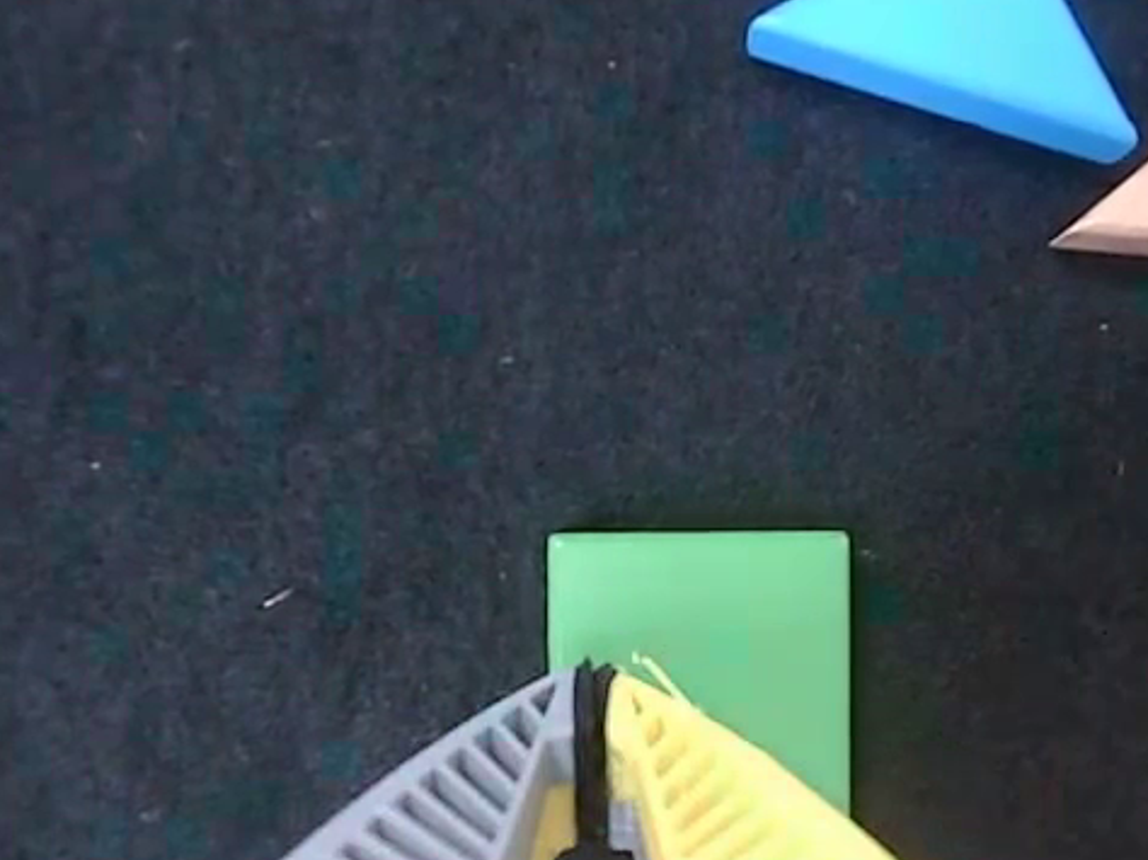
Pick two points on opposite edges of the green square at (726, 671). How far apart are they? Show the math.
Physical size ≈ 3.5 cm
Edge pixels: (550, 671), (851, 671)
Size in pixels = 851 − 550 = 301 px
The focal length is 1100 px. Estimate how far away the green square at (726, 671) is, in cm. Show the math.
Depth = focal length × physical size ÷ size in pixels = 1100 × 3.5 ÷ 301 = 12.8 cm
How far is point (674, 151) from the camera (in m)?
0.133
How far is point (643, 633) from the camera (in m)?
0.128
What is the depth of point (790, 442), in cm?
13.4
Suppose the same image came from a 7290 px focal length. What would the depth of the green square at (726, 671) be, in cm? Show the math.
Depth = focal length × physical size ÷ size in pixels = 7290 × 3.5 ÷ 301 = 84.8 cm
